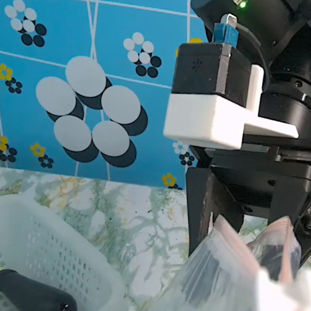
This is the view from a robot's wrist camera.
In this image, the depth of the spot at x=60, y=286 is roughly 23.0 inches.
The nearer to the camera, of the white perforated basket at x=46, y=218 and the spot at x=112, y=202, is the white perforated basket at x=46, y=218.
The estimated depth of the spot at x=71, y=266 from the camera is 21.9 inches.
